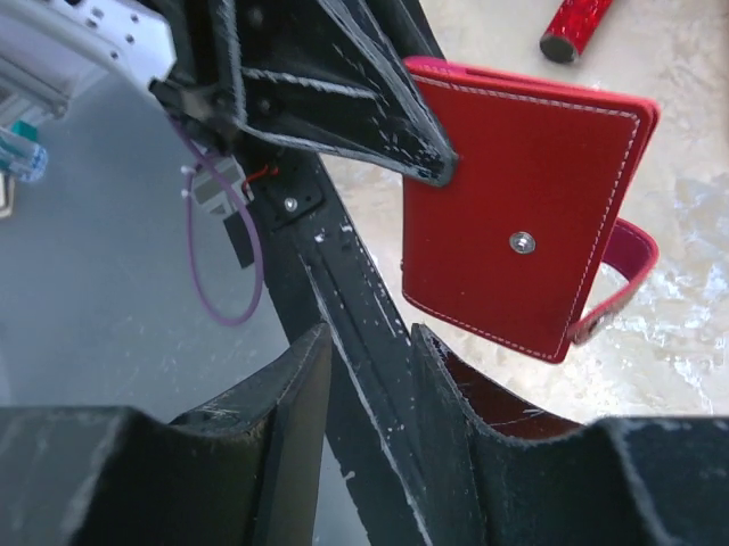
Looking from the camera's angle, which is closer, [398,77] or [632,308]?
[398,77]

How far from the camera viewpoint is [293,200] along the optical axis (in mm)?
473

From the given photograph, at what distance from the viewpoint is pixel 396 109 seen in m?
0.146

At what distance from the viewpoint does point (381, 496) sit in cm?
39.0

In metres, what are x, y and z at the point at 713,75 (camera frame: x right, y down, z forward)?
(0.291, -0.175, 0.379)

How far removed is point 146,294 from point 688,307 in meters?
0.537

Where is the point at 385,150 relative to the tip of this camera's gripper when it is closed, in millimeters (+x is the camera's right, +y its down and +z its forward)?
(6, -64, 9)

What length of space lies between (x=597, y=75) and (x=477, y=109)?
35.1 cm

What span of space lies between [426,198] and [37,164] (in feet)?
2.174

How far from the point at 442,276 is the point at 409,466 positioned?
0.264 m

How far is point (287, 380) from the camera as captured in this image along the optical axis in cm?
9.4

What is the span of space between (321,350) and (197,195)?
457 millimetres

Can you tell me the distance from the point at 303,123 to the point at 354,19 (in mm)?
44

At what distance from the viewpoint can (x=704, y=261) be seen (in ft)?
1.163

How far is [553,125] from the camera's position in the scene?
5.04 inches

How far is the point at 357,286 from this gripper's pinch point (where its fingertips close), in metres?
0.292

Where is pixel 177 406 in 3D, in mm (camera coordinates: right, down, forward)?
(-208, 134, 471)

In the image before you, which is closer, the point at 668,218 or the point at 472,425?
the point at 472,425

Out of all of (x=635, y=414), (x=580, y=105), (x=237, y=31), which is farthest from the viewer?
(x=635, y=414)

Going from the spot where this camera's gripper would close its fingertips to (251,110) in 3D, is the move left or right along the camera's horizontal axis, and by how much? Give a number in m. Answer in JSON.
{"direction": "left", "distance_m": 0.044}

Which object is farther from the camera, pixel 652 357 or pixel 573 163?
pixel 652 357

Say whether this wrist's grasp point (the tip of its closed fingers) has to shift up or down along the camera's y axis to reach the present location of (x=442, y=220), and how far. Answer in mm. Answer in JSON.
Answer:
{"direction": "up", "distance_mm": 40}

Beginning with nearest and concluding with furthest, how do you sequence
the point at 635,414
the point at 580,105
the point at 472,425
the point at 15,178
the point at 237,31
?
the point at 472,425
the point at 580,105
the point at 237,31
the point at 635,414
the point at 15,178

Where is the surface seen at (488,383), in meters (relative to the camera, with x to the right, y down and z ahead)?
(0.024, 0.022, 0.093)

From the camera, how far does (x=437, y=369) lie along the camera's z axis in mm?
100

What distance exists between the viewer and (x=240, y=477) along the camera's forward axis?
51 millimetres

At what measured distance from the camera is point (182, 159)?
53.7 cm
